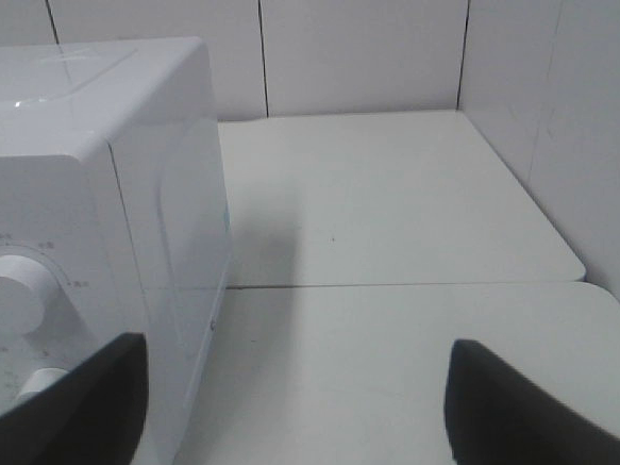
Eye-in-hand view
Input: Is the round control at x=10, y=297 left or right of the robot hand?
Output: Left.
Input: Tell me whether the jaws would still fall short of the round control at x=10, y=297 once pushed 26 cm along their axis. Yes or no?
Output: No.
